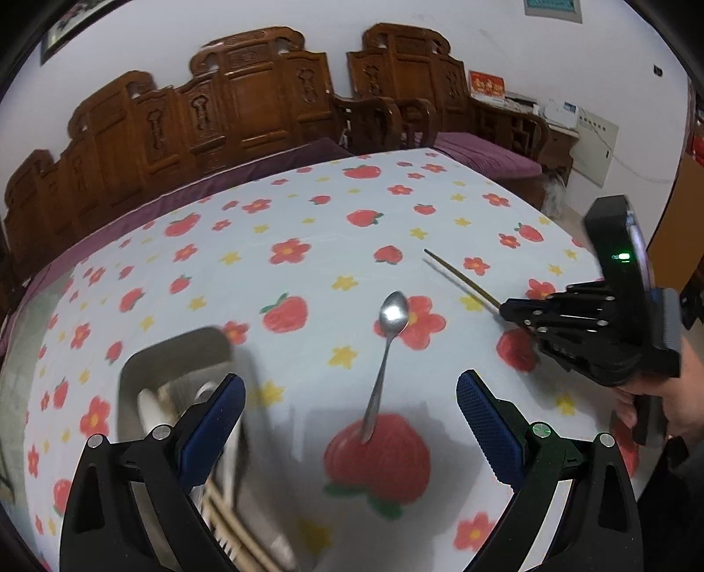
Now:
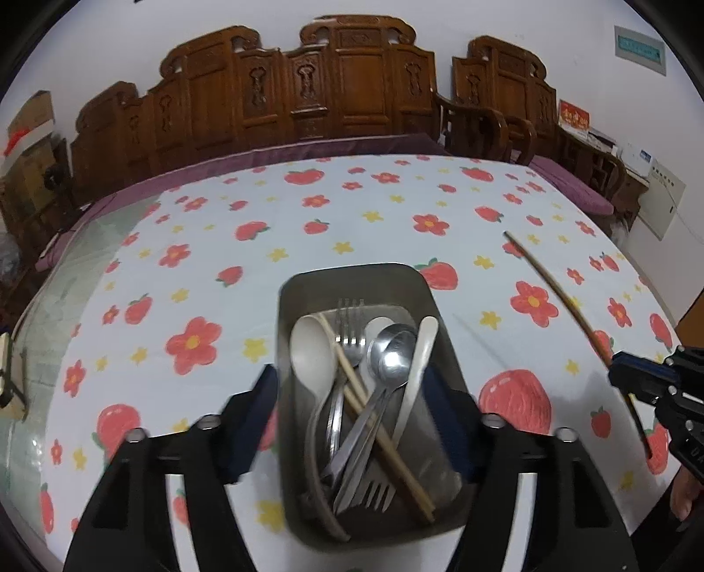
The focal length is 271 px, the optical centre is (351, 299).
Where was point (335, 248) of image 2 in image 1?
[190, 306]
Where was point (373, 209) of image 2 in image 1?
[234, 248]
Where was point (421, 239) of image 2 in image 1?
[274, 272]
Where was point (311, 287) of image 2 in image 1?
[148, 363]
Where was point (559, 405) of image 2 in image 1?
[444, 450]
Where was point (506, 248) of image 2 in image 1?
[379, 256]
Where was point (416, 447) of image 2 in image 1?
[257, 511]
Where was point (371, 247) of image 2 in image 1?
[223, 296]
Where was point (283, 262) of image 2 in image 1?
[150, 330]
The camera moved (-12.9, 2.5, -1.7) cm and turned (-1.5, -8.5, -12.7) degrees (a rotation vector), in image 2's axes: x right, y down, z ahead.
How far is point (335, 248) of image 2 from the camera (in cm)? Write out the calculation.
Match in image 1: (190, 306)
Lens distortion: too large to triangulate
Depth ≈ 33.7 cm
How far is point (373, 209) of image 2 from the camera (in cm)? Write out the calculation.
Match in image 1: (234, 248)
Lens distortion: too large to triangulate
Depth ≈ 40.1 cm
